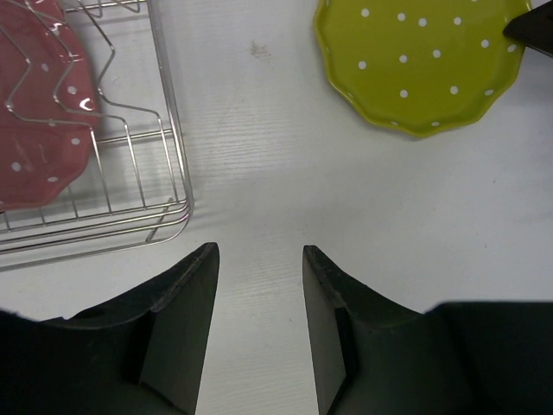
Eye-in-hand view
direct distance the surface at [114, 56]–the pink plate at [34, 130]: 10.2 cm
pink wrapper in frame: 0
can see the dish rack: 1
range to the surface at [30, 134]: 24.6 cm
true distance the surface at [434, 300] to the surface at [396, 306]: 31.7 cm
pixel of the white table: [258, 130]
